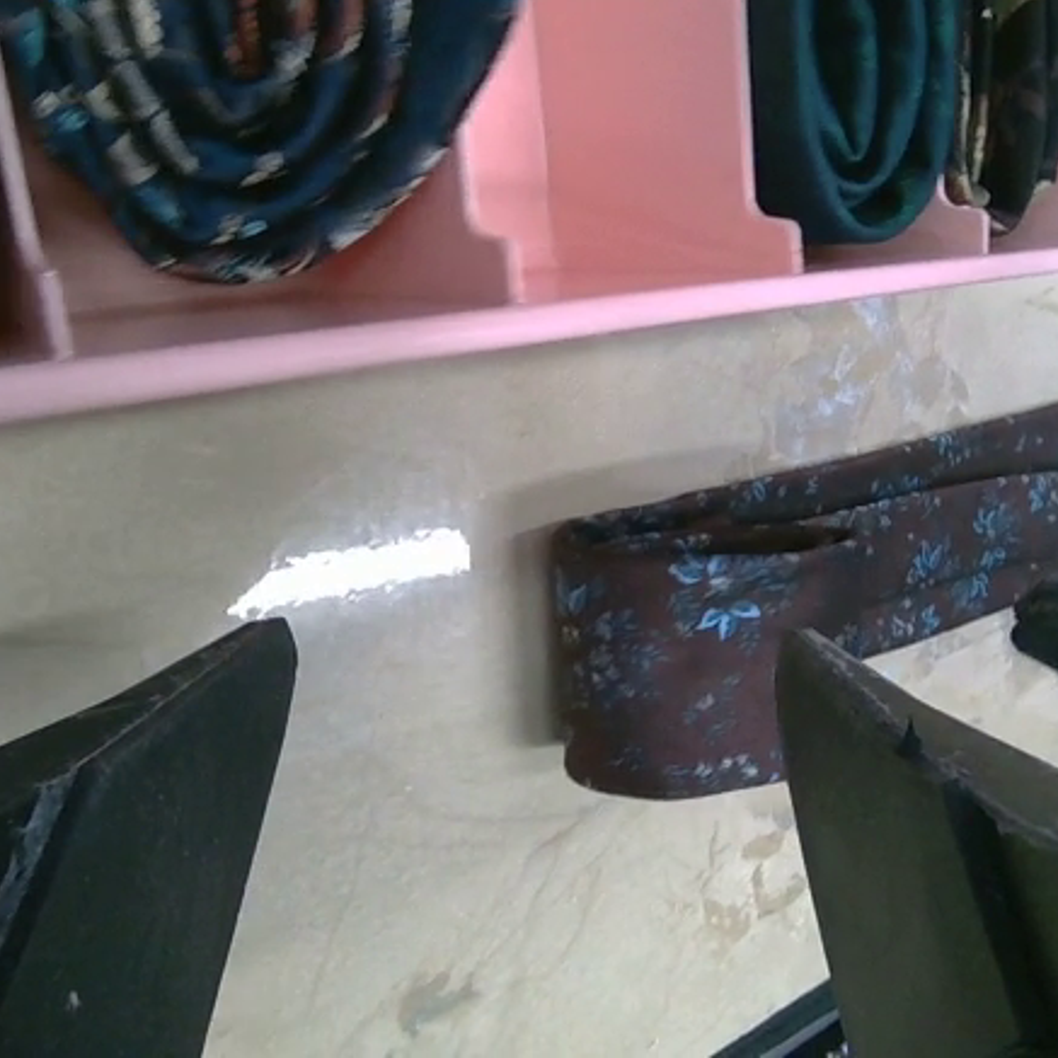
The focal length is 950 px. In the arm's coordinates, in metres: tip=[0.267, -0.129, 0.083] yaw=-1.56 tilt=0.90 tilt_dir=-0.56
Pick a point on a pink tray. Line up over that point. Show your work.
Pink tray: pixel (591, 204)
Spot straight below the gripper: (351, 559)
Offset right in the image ≈ 0.050 m
Offset up in the image ≈ 0.078 m
Image right, in the arm's axes = (cos(yaw), sin(yaw)) = (cos(-1.56), sin(-1.56)) = (0.011, -1.000)
Image up, in the arm's axes = (-sin(yaw), cos(yaw)) = (1.000, 0.011)
Move = offset right · image right + offset up · image up = 0.050 · (0.011, -1.000) + 0.078 · (1.000, 0.011) = (0.079, -0.049) m
Goal = tip + move = (0.267, -0.129) + (0.079, -0.049) = (0.346, -0.178) m
Distance to move = √(0.079² + (-0.049)²) = 0.093 m
Lined up already (within 0.02 m)? 0.093 ≥ 0.02, so no
